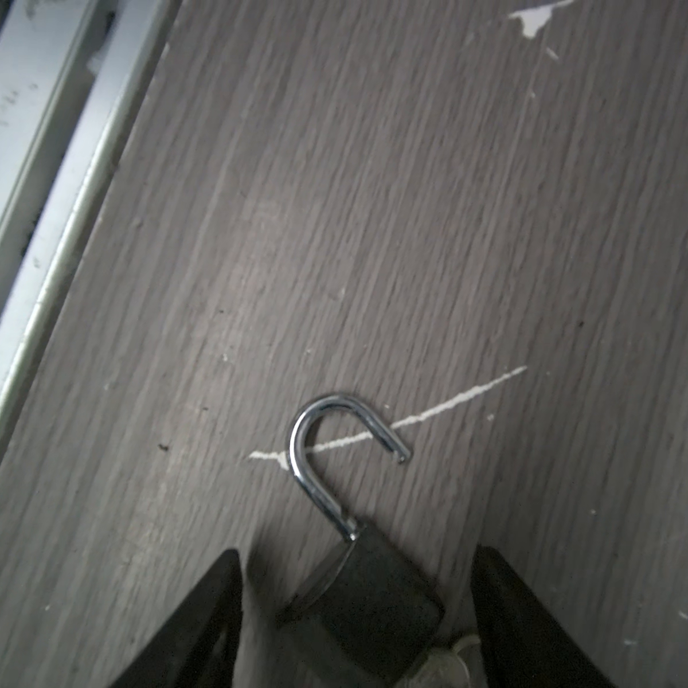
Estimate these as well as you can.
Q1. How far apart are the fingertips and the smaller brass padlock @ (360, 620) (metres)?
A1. 0.011 metres.

